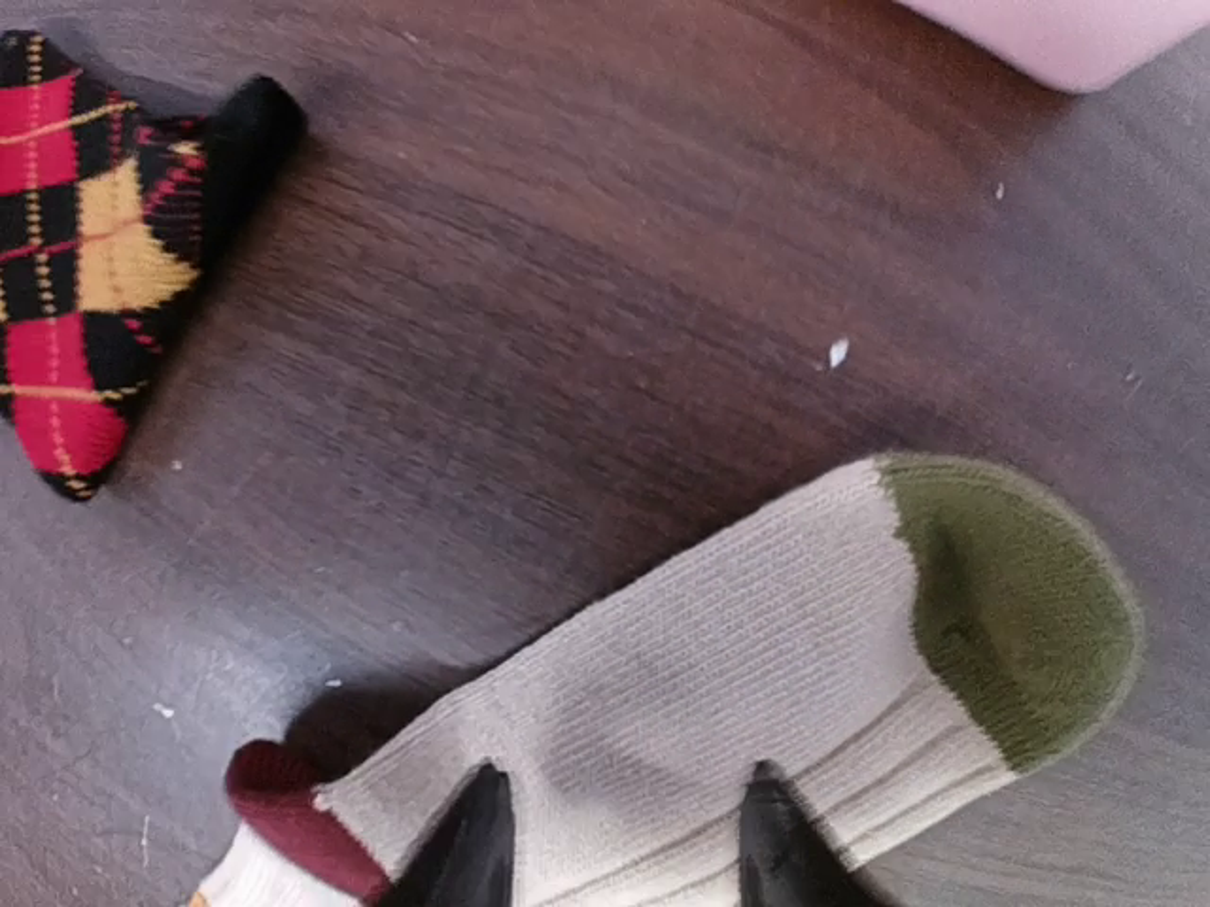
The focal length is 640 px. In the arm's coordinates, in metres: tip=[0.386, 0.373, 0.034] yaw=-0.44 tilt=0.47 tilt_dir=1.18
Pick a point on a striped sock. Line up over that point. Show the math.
Striped sock: at (914, 632)
Spot straight below the gripper: (626, 766)
Gap right in the image ≈ 0.050 m
Gap up in the image ≈ 0.023 m
Image right, in the arm's axes = (cos(yaw), sin(yaw)) = (cos(-0.44), sin(-0.44)) = (0.905, -0.426)
Image up, in the arm's axes = (-sin(yaw), cos(yaw)) = (0.426, 0.905)
Move = gap right * image right + gap up * image up = 0.050 * (0.905, -0.426) + 0.023 * (0.426, 0.905) = (0.055, 0.000) m
New position = tip + move = (0.386, 0.373) + (0.055, 0.000) = (0.441, 0.373) m
Distance to move = sqrt(0.055^2 + 0.000^2) = 0.055 m
Lined up before moving (within 0.02 m)? 0.055 >= 0.02, so no
